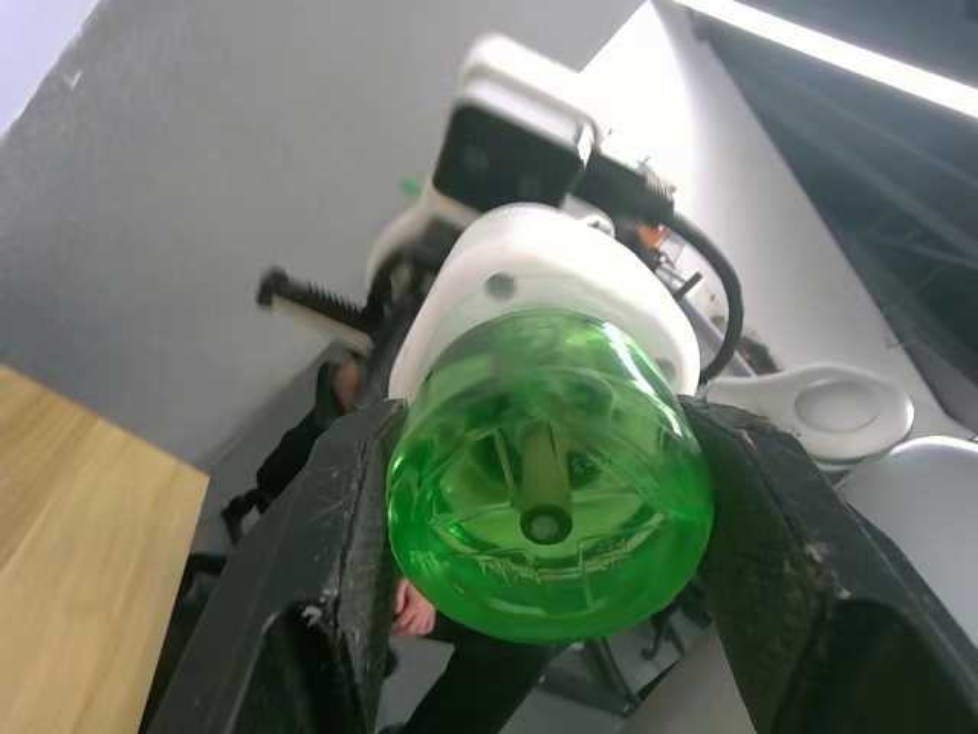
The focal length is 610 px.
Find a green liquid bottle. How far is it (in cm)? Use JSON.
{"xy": [552, 497], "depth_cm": 8.1}
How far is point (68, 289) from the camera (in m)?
0.64
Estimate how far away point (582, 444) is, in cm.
7.9
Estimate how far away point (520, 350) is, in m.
0.09
